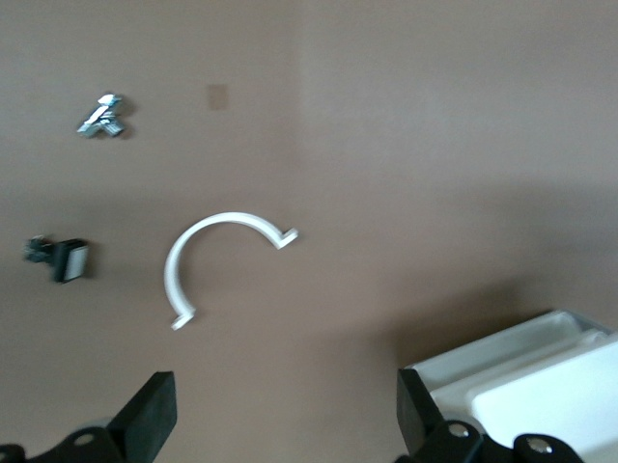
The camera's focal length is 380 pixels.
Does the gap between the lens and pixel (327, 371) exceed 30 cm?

Yes.

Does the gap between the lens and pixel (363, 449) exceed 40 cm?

Yes.

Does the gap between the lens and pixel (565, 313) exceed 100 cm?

No.

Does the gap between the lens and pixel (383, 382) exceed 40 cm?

Yes.

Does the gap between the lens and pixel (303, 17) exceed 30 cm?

Yes.

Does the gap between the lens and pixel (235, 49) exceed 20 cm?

Yes.

